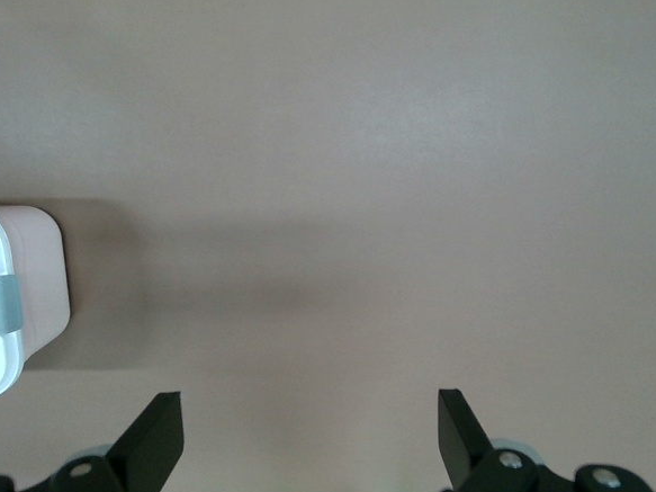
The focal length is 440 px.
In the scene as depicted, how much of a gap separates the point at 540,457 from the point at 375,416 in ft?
0.850

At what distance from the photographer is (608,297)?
1.964ft

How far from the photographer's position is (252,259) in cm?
61.9

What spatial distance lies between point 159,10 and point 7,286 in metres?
0.384

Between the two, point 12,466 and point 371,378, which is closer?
point 371,378

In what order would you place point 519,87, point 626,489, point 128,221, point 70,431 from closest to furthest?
1. point 626,489
2. point 519,87
3. point 128,221
4. point 70,431

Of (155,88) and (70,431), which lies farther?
(70,431)

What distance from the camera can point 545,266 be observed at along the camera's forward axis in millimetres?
596

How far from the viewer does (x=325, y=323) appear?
0.631 metres

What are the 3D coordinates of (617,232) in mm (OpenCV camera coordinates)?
(396, -18, 581)

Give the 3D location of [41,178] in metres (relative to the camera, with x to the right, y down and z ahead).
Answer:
(-0.403, -0.095, 0.615)

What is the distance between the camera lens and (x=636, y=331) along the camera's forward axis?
60.5 cm

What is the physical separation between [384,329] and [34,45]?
0.612 metres

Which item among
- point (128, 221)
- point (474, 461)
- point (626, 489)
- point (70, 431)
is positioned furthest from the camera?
point (70, 431)

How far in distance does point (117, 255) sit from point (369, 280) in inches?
14.28

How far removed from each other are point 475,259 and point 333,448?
0.358 meters

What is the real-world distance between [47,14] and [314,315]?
53.8cm

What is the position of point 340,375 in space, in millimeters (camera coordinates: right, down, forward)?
(18, 191, 644)

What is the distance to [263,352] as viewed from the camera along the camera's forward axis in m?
0.645

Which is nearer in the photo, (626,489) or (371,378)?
(626,489)

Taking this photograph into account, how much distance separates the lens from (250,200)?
23.78 inches

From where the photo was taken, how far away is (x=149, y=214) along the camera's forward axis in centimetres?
61.6

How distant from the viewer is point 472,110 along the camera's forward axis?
1.850ft
